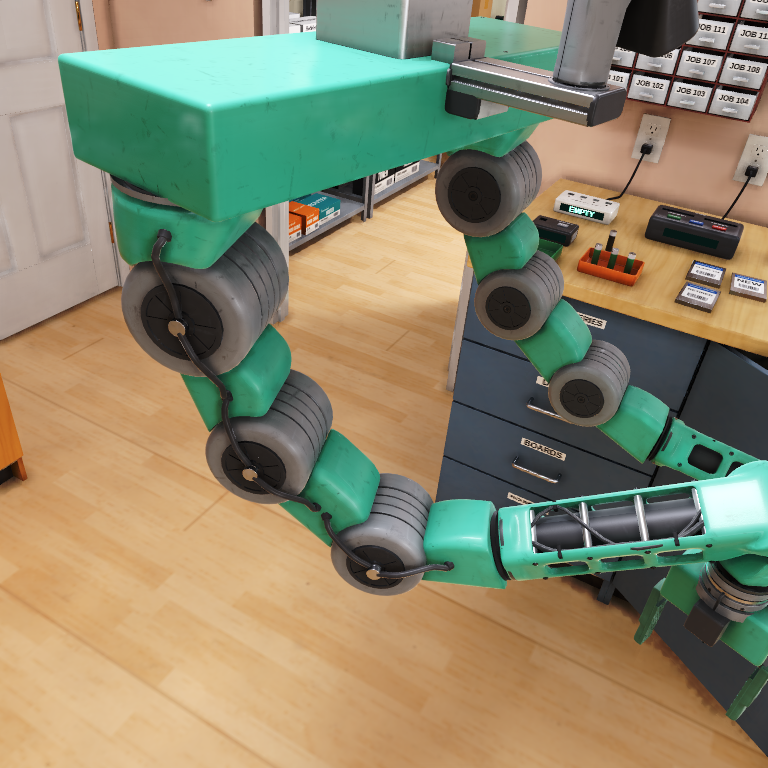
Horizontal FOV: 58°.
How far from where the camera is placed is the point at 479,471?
180.1cm

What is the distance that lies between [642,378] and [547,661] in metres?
0.73

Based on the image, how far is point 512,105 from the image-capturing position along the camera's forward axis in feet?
1.94

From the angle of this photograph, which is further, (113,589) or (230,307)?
(113,589)

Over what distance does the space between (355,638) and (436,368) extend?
124.4cm

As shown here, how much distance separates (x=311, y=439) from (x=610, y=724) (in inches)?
49.93

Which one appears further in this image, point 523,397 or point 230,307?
point 523,397

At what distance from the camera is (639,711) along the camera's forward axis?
1.58m

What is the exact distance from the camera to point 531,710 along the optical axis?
1566mm

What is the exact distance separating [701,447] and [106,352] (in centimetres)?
220.8

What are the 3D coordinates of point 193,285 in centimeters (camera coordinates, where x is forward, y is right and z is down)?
(55.8, -15.3, -7.9)

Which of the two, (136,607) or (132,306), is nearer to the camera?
(132,306)

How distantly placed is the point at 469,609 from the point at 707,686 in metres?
0.56

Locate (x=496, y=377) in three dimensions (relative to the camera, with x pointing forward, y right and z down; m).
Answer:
(1.635, 0.265, -0.015)

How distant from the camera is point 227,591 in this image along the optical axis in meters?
1.76

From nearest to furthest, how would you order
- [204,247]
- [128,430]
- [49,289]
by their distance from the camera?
[204,247] < [128,430] < [49,289]

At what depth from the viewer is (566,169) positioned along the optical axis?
1975 mm

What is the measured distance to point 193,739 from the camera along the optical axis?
57.17 inches

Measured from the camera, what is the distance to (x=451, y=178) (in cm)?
90.0

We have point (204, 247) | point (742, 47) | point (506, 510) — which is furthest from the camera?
point (742, 47)

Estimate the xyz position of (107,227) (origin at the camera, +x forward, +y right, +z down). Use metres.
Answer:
(2.853, -1.135, -0.642)

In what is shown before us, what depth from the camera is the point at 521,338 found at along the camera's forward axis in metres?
0.97

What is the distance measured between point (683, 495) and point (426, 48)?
1.18 m
